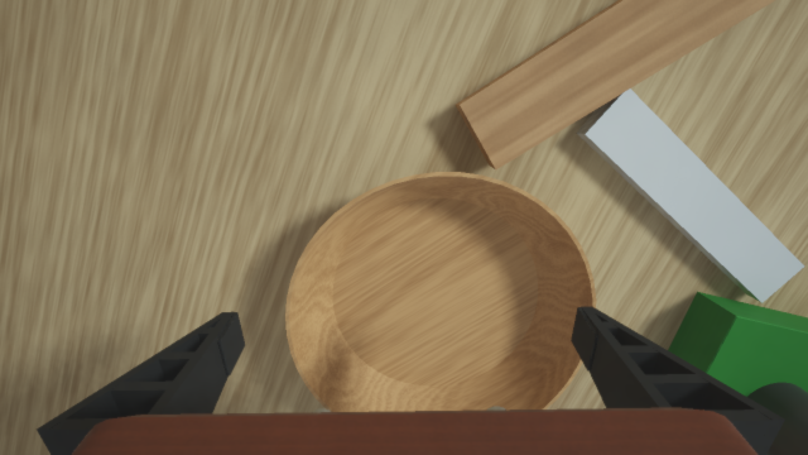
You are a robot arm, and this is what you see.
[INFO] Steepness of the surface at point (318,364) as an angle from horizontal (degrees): 62
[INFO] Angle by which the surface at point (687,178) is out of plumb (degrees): 90
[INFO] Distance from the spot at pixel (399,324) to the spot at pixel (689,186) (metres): 0.157
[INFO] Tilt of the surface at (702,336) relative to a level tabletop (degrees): 90
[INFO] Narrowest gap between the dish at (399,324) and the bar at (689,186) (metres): 0.040
